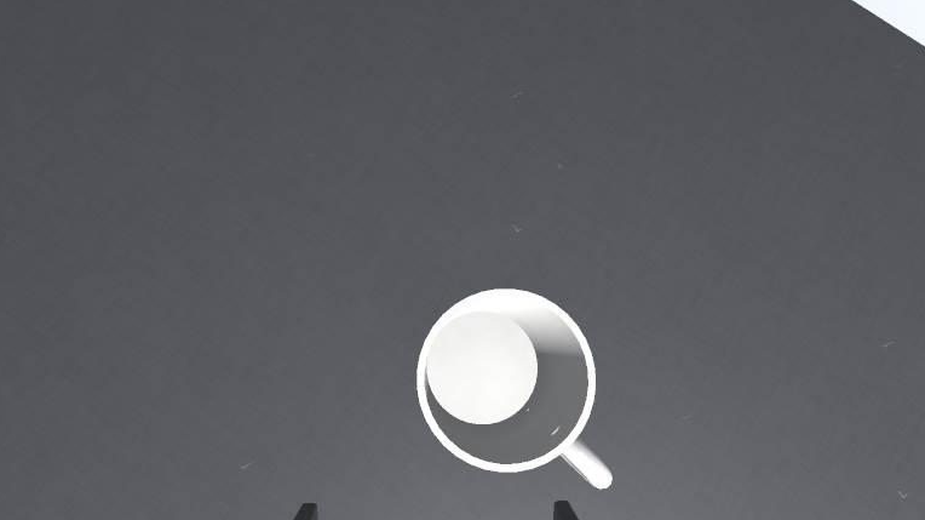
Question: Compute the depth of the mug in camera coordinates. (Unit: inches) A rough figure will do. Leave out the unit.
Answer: 12

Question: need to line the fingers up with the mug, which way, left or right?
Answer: right

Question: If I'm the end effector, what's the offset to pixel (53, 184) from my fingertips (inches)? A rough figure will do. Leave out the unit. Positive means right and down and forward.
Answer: (-9, -3, +8)

